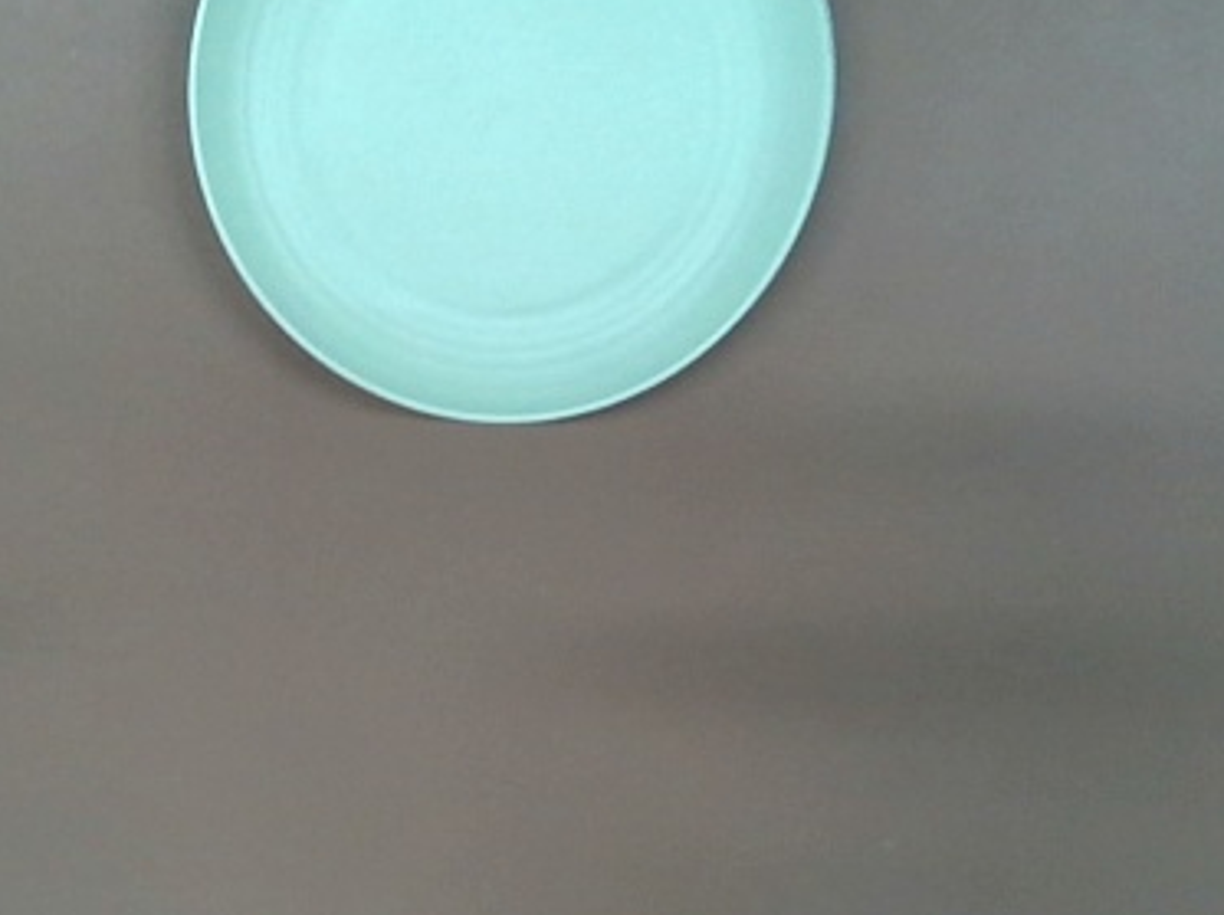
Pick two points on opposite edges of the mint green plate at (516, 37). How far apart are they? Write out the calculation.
True size ≈ 22.6 cm
Edge pixels: (191, 90), (831, 90)
Size in the image = 831 - 191 = 640 px
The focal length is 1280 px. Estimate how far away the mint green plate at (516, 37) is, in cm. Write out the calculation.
Depth = focal length × true size / size in the image = 1280 × 22.6 / 640 = 45.2 cm
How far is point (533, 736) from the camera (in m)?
0.55
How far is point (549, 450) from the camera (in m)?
0.51
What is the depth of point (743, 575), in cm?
52.2
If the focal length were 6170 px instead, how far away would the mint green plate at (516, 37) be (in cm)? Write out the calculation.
Depth = focal length × true size / size in the image = 6170 × 22.6 / 640 = 217.9 cm
